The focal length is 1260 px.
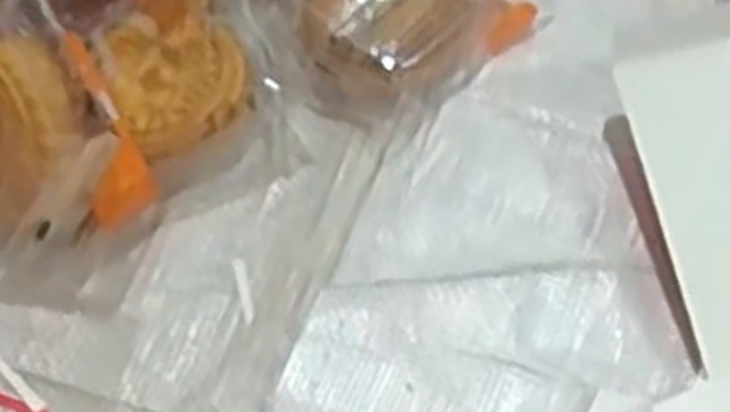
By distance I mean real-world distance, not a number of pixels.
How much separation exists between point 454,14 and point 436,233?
0.306 feet

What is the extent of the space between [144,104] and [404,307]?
130mm

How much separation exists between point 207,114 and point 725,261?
0.675 feet

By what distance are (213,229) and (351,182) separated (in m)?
0.058

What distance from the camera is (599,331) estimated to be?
475 mm

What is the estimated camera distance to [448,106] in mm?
523

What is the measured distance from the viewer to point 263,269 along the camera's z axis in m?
0.496

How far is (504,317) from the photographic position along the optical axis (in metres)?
0.481

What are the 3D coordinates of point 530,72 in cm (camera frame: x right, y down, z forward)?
(7.0, -5.6, 52.9)

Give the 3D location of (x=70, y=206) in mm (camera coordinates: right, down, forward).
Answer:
(-108, 0, 470)

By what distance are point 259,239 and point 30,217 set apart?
89 millimetres

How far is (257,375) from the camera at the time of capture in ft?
1.549

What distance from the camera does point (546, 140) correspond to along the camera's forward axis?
20.26 inches

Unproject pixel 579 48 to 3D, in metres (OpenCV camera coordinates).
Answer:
(0.092, -0.067, 0.534)

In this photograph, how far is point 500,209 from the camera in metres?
0.502

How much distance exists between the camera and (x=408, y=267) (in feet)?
1.610

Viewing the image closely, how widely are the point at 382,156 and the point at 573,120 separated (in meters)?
0.081

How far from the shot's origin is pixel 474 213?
50.2cm
